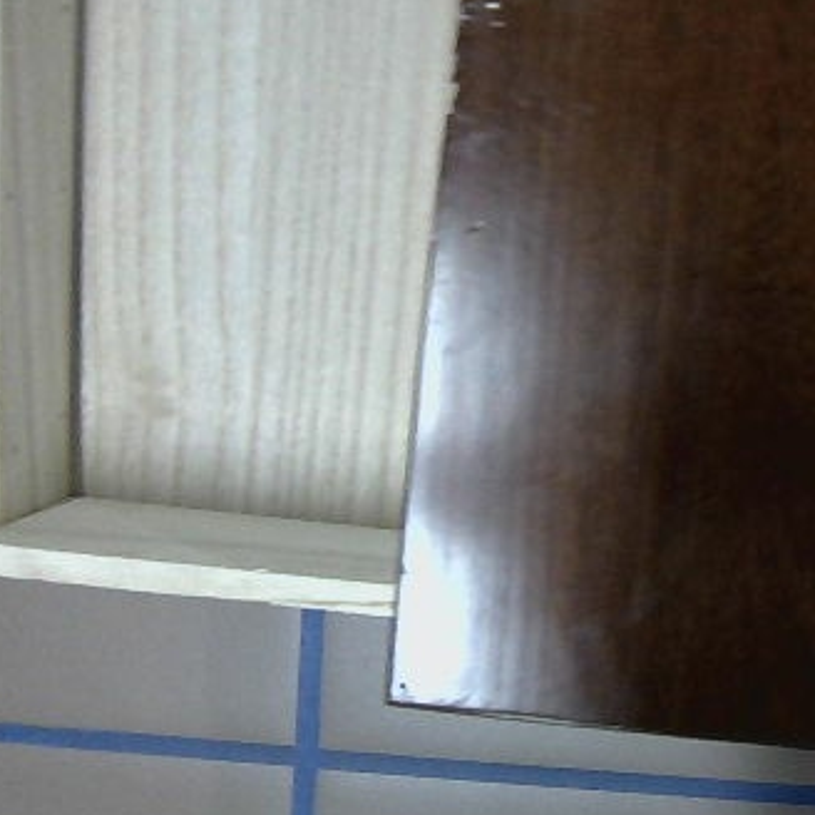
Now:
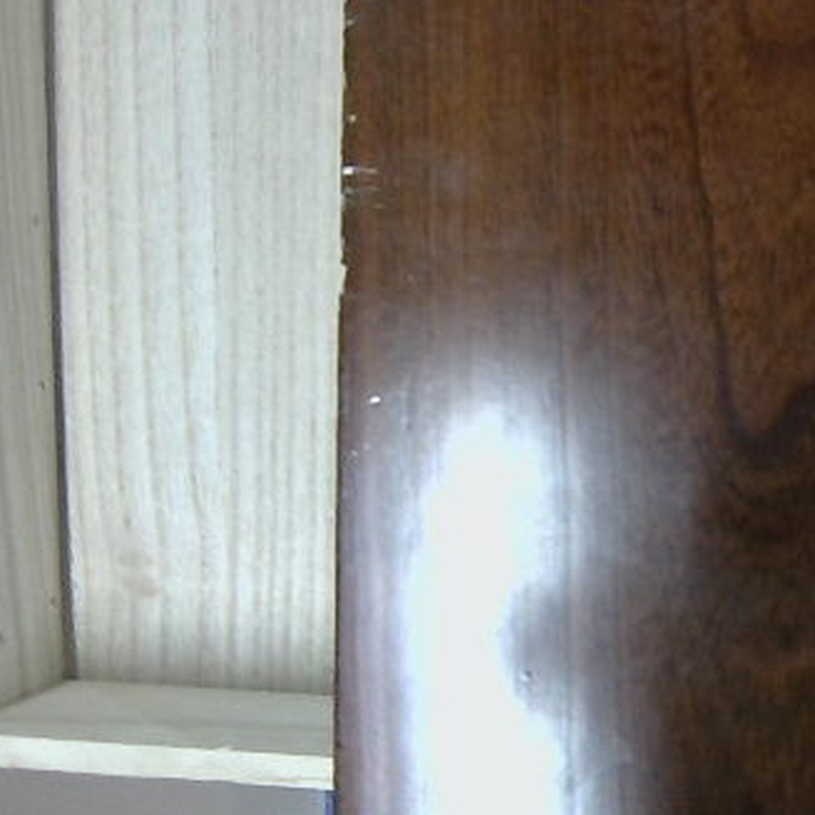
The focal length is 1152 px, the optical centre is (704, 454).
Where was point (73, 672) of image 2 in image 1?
[78, 488]
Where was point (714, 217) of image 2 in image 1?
out of view
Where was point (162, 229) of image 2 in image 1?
[199, 30]
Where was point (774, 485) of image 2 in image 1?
out of view
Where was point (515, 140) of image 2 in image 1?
out of view
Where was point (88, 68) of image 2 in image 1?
out of view
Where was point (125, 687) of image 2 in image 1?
[141, 505]
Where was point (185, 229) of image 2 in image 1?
[224, 32]
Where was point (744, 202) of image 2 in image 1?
out of view
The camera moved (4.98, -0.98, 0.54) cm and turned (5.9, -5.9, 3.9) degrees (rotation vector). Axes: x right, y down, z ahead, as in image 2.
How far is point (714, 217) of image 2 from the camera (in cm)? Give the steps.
In image 1: out of view, so can't triangulate
Depth by eye ≈ 26.4 cm
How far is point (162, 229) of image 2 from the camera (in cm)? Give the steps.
In image 1: (199, 30)
Lens distortion: small
With the camera's turn undone = (199, 30) rotated by (-5.9, 5.9, -3.9) degrees = (326, 202)
Shift in x = 326 - 162 = 164 px
Pixels from centre = 326 - 704 = -378 px
Depth = (focal length · move right - pixels from centre · move ahead) / shift = (1152 · 4.98 - (-378) · 0.54) / 164 = (5736.96 - (-204.12)) / 164 = 5941.08 / 164 = 36.2 cm
